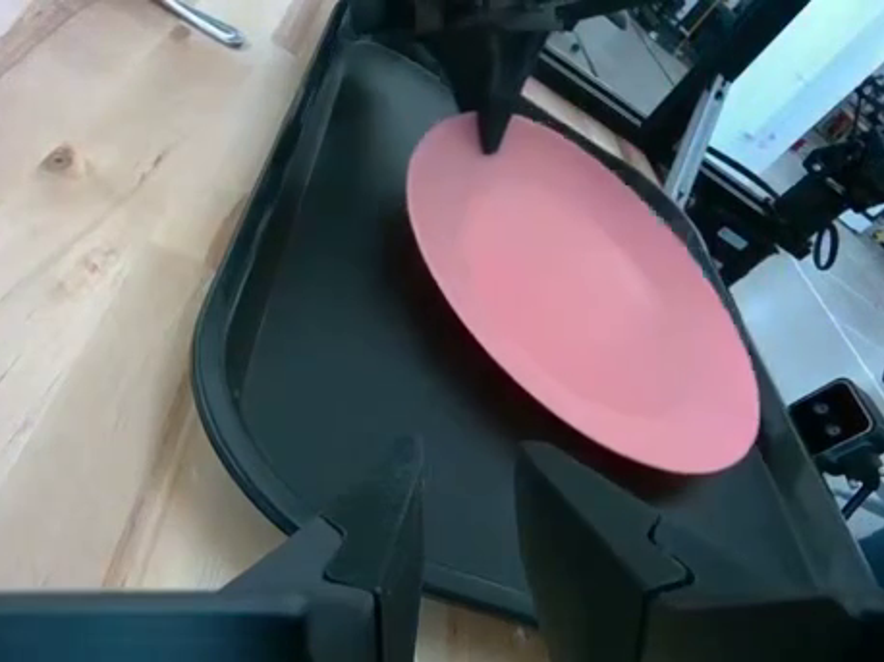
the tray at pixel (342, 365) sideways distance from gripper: 0.03 m left.
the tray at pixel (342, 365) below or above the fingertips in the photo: Above.
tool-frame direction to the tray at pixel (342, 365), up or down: Down.
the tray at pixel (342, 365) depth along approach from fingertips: 0.10 m.
